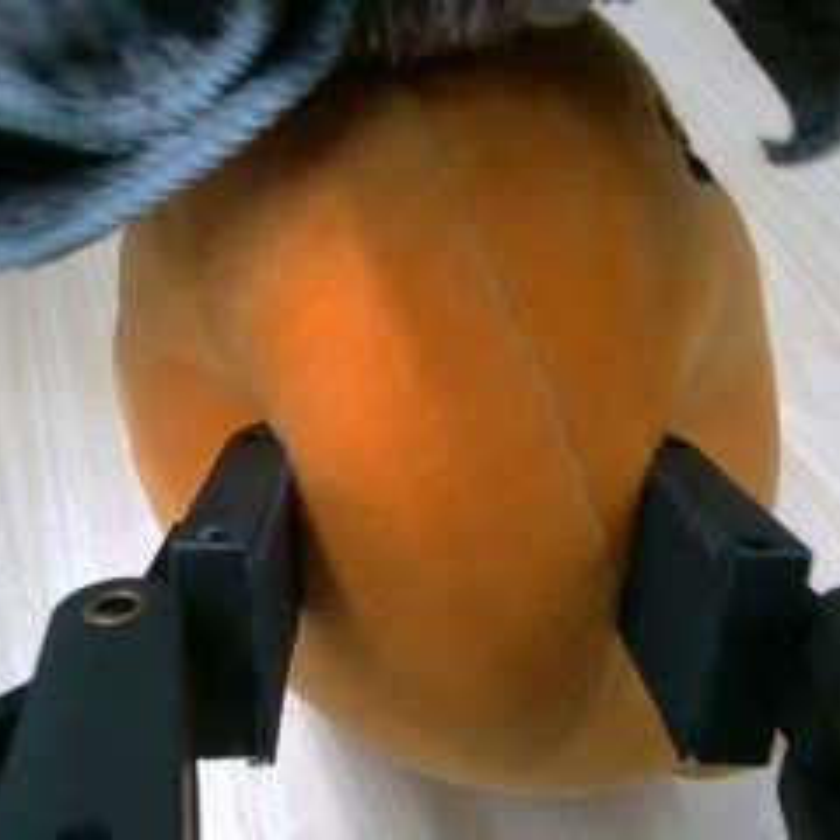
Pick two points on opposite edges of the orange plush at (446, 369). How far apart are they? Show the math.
Actual size: about 8.7 cm
Edges: (385, 67), (532, 794)
Size in the image = sqrt((532 - 385)^2 + (794 - 67)^2) = 742 px
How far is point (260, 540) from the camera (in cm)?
7.3
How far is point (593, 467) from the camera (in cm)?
8.4
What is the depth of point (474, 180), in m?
0.079
